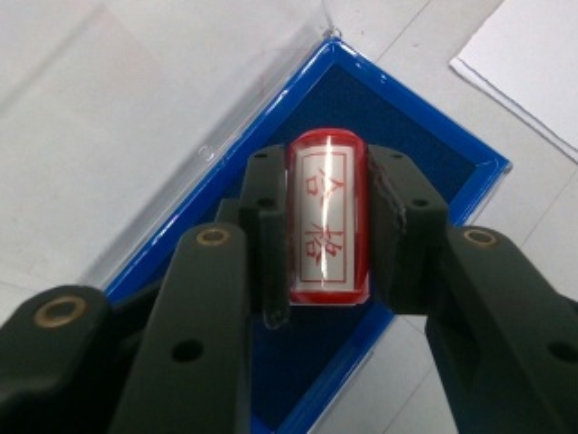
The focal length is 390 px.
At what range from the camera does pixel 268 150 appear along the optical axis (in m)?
0.11

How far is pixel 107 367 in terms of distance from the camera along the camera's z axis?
0.06m

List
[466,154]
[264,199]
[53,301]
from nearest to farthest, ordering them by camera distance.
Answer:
[53,301], [264,199], [466,154]

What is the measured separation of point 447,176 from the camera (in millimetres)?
141

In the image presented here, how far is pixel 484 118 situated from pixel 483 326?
125mm

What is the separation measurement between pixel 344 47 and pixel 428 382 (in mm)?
129

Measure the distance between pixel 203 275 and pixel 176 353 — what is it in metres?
0.02

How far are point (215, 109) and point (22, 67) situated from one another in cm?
8.6

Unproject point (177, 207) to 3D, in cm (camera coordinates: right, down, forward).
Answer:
(-3.9, -0.4, 13.9)

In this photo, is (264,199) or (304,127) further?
(304,127)

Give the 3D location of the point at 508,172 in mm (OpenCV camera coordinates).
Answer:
(81, -16, 143)

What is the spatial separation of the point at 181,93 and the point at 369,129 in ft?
0.26

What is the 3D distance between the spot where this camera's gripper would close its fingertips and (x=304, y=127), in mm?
48

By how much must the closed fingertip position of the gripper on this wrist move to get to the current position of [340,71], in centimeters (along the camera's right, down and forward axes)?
(1.2, -5.1, 4.2)

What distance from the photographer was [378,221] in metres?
0.10

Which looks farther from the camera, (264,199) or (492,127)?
(492,127)

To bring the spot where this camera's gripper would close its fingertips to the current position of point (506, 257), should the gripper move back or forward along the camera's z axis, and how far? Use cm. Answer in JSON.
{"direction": "back", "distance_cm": 3.6}

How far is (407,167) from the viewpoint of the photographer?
0.10m

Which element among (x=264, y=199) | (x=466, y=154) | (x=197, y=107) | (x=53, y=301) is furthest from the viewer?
(x=197, y=107)

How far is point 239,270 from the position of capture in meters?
0.07

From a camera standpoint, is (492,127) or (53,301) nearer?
(53,301)

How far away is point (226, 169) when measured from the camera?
0.14 metres

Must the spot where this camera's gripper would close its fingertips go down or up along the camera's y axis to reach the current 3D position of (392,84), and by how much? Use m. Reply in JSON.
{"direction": "up", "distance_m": 0.045}

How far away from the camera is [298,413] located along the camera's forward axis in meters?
0.13

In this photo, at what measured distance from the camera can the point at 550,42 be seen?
6.41 inches

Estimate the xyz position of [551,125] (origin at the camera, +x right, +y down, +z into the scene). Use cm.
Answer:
(10.7, -3.7, 15.6)

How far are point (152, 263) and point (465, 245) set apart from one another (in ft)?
0.34
